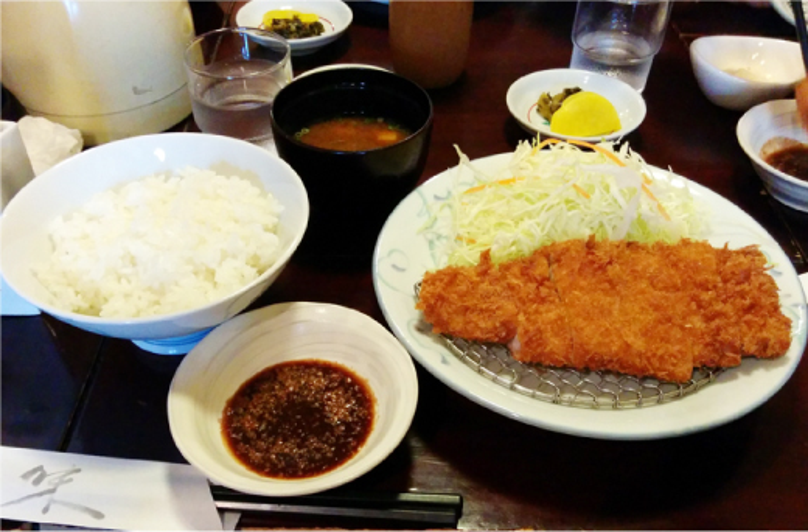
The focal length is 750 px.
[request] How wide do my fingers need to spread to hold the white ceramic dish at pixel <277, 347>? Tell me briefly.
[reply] Approximately 12.0 centimetres.
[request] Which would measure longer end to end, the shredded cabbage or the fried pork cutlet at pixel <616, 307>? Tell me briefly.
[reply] Going with the fried pork cutlet.
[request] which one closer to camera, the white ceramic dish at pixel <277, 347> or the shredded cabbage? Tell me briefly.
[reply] The white ceramic dish is closest.
